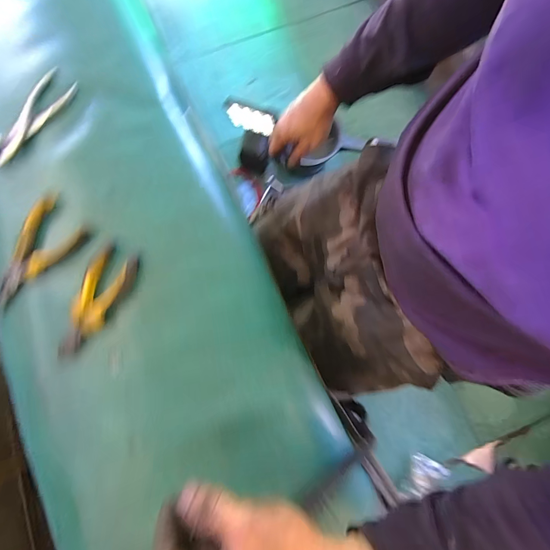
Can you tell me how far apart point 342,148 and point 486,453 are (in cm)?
76.8

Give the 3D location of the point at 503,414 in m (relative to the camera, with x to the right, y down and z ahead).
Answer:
(0.514, 0.313, 0.710)

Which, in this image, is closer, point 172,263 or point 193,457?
point 193,457

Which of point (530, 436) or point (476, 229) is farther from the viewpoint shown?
point (530, 436)

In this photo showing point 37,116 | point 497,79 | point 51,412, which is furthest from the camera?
point 37,116

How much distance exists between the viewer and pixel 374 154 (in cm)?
44.9

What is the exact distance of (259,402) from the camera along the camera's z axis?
36.5 cm

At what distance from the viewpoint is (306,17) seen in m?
0.867

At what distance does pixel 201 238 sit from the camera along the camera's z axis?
399 mm

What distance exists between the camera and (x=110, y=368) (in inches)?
14.14

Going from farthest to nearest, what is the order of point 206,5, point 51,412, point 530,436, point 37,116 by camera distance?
point 206,5 → point 530,436 → point 37,116 → point 51,412

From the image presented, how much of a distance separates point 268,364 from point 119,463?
0.642 feet

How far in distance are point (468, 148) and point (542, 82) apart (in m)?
0.056

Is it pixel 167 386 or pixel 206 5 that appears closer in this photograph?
pixel 167 386

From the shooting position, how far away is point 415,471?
0.669m

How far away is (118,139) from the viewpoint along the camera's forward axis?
1.302 ft

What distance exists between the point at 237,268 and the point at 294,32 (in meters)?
0.861

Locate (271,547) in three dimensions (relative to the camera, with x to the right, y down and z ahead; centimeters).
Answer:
(-0.3, 17.8, 20.6)

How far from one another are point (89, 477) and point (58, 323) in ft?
0.575

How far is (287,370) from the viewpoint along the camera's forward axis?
0.379 meters

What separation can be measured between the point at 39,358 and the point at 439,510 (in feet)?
1.405

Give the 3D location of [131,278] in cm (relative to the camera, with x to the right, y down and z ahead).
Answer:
(-18.4, 0.3, 37.3)

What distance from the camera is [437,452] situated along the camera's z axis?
697 mm
